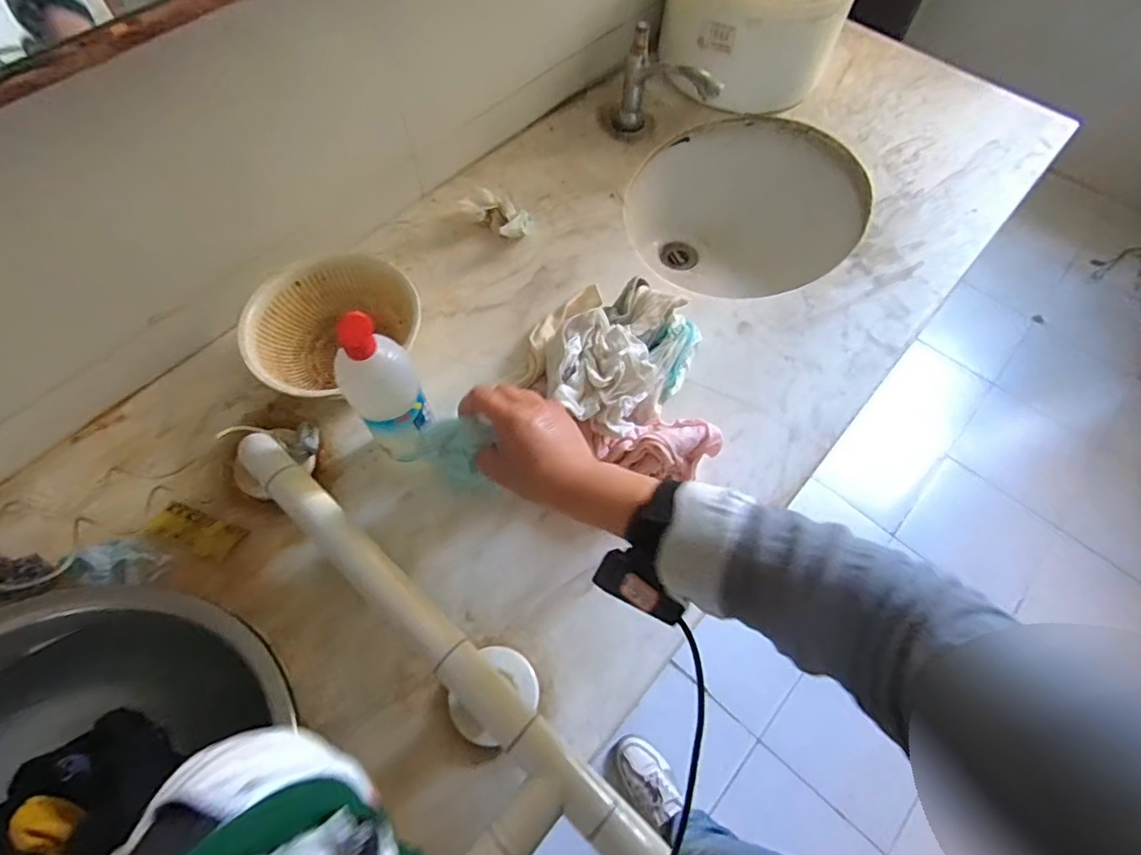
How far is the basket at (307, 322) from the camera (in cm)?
60.5
